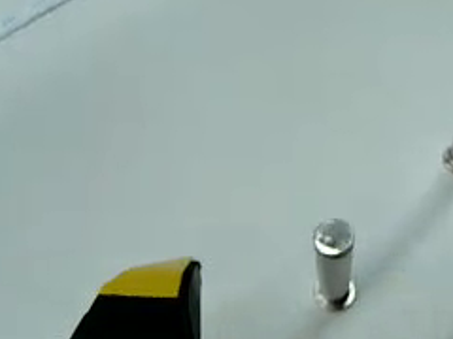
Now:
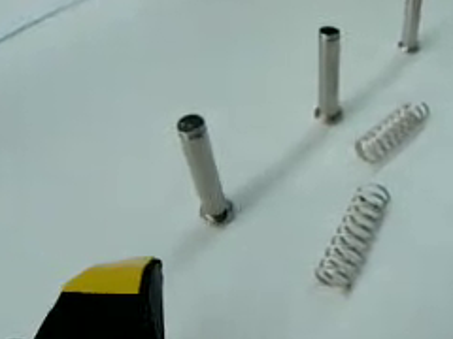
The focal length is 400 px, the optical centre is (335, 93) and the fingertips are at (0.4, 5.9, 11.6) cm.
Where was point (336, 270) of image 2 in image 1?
out of view
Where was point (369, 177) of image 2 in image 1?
out of view
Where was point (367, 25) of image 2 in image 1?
out of view
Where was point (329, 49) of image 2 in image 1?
out of view
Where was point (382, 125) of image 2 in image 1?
out of view
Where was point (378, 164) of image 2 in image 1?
out of view
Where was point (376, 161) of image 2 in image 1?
out of view
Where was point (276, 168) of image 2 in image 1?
[399, 229]
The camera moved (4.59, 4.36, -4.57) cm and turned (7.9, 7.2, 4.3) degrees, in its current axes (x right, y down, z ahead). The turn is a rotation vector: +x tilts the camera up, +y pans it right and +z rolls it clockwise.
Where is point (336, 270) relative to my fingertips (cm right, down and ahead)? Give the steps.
Match in image 1: out of view, so can't triangulate
Depth ≈ 16.0 cm
Right of the camera ≈ 0.0 cm
Down from the camera ≈ 7.6 cm
Offset = (right, down, depth) - fingertips = (0.0, 7.6, 16.0) - (0.4, 5.9, 11.6) = (-0.4, 1.7, 4.4) cm
Between the fingers? no
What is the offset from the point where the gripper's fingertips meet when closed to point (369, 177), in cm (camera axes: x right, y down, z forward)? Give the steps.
Match in image 1: out of view, so can't triangulate
Depth ≈ 20.4 cm
Right of the camera = (x - centre x) · depth / focal length = (369 - 335) · 20.4 / 400 = 1.7 cm
Down from the camera = (y - centre y) · depth / focal length = (177 - 93) · 20.4 / 400 = 4.3 cm
Offset = (right, down, depth) - fingertips = (1.7, 4.3, 20.4) - (0.4, 5.9, 11.6) = (1.3, -1.6, 8.8) cm
Between the fingers? no
